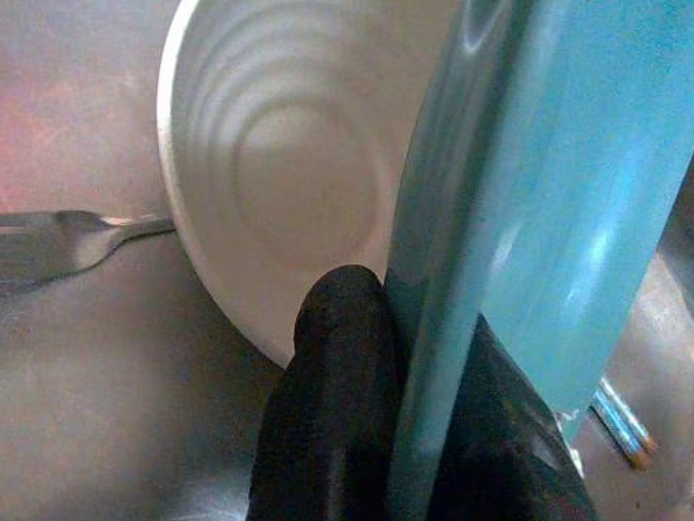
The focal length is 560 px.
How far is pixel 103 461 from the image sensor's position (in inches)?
6.15

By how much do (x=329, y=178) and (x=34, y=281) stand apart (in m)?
0.100

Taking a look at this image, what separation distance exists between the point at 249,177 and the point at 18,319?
0.274 ft

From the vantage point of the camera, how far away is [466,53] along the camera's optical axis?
69 mm

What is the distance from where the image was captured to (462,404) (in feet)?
0.200

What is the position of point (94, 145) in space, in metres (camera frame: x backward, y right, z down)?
(-0.181, -0.084, -0.038)

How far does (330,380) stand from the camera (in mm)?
62

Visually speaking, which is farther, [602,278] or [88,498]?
[602,278]

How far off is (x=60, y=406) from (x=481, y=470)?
5.44 inches

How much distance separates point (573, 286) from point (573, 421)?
0.208ft

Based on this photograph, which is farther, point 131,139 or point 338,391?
point 131,139

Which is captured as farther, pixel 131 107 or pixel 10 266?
pixel 131 107

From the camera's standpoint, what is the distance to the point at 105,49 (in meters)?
0.191

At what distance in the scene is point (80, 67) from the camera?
0.187 meters

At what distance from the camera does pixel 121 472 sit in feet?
0.516

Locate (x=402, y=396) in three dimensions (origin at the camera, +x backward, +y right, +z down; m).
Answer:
(-0.064, 0.006, 0.016)

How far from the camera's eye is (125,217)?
179 mm

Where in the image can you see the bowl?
[292,181]
